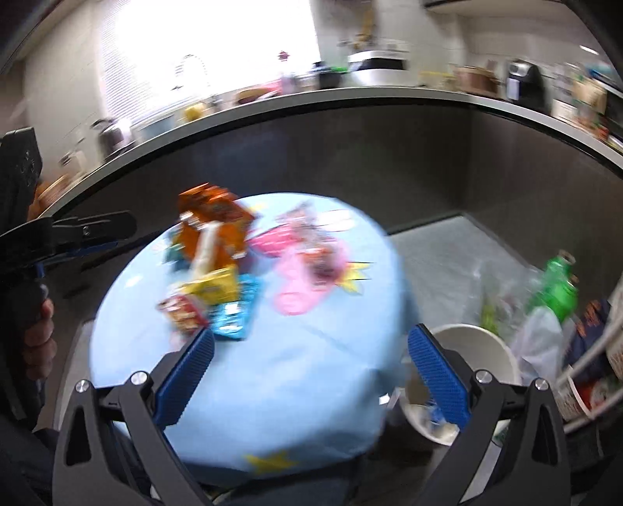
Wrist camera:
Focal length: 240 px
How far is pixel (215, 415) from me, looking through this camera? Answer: 0.188 metres
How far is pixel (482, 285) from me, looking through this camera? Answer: 0.724 metres
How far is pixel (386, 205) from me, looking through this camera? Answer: 1.169 metres
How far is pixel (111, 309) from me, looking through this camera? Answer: 0.330 metres
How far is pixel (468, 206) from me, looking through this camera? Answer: 1.274 metres
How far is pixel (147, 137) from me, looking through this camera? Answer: 1.029 metres
